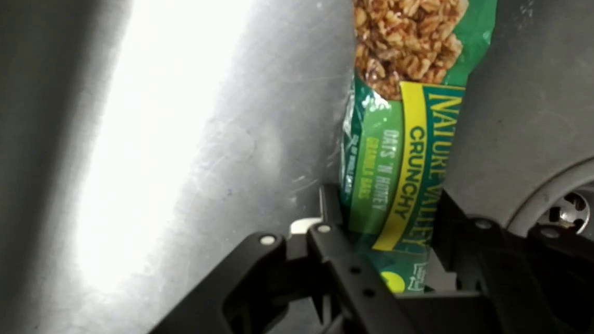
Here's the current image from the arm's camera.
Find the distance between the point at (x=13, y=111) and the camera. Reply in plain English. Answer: The point at (x=13, y=111) is at a depth of 15.5 cm.
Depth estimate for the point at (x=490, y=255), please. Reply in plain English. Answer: The camera is separated from the point at (x=490, y=255) by 9.8 cm.
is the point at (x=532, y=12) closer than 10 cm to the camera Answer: no
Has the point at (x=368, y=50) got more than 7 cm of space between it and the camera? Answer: yes
